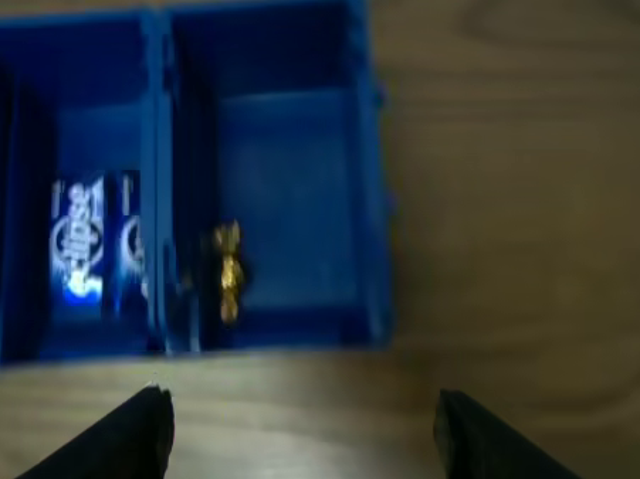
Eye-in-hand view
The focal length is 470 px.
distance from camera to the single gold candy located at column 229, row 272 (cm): 26
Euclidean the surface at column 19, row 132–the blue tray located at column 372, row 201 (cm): 20
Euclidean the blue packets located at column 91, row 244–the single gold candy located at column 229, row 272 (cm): 8
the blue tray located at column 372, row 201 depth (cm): 20
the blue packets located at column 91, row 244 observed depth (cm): 25
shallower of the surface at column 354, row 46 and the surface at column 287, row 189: surface at column 354, row 46
